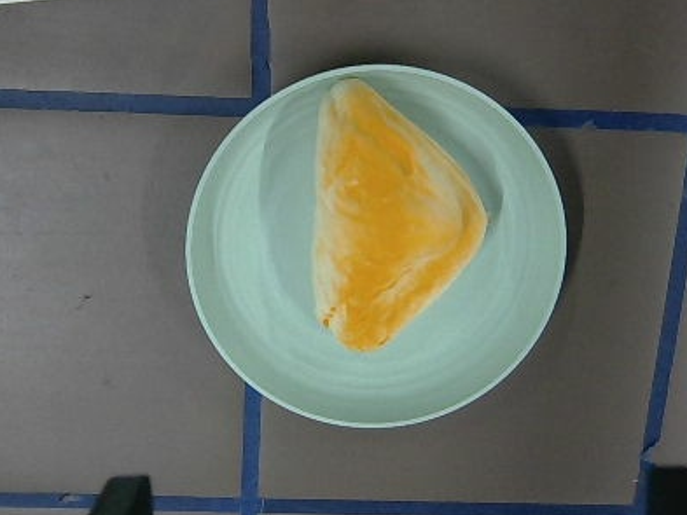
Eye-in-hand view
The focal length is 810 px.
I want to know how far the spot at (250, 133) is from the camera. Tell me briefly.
Somewhere near 40.9 cm.
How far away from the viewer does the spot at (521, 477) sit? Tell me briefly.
I'd estimate 49.8 cm.
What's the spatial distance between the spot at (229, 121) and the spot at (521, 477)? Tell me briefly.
I get 27.4 cm.
